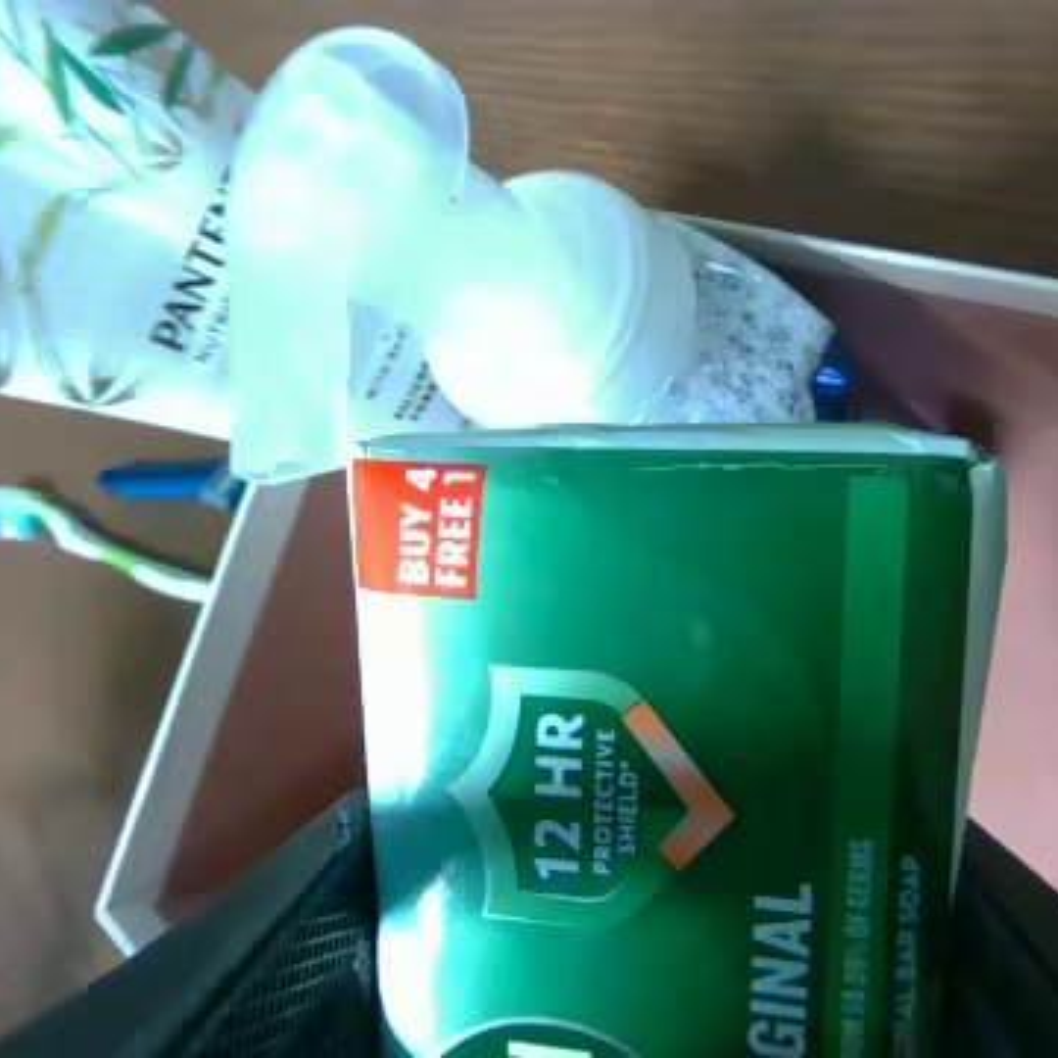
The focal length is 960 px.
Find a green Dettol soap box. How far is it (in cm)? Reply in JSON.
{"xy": [674, 606], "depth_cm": 7.0}
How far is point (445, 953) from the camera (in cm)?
7.6
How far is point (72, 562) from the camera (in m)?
0.426
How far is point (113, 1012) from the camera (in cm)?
5.5
